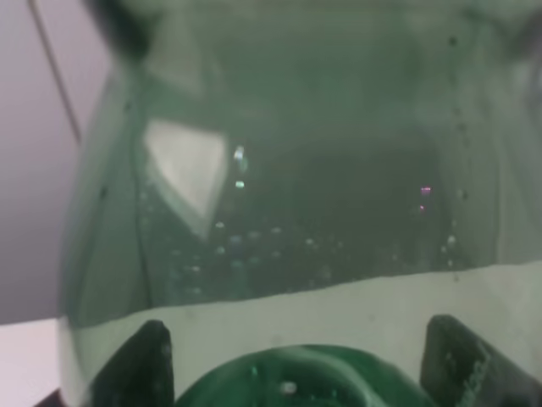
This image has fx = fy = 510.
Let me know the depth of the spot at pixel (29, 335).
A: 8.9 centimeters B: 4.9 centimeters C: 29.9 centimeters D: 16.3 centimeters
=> C
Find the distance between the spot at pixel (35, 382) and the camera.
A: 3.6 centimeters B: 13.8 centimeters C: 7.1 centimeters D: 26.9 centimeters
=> D
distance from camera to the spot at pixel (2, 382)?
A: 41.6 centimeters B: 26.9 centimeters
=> B
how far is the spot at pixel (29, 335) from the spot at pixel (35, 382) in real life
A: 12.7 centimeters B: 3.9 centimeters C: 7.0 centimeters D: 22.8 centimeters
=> B
